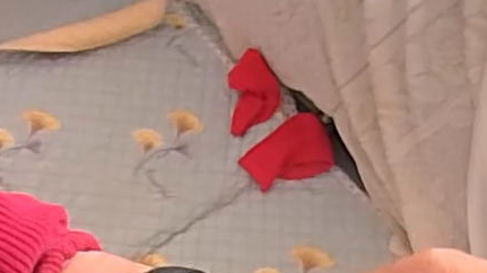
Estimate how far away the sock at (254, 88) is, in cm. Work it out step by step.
Edge pixels: (250, 48), (254, 127)
True size ≈ 11.7 cm
Size in the image = √((254 − 250)² + (127 − 48)²) = 79 px
Focal length ≈ 720 px
Distance from the camera = focal length × true size / size in the image = 720 × 11.7 / 79 = 106.6 cm
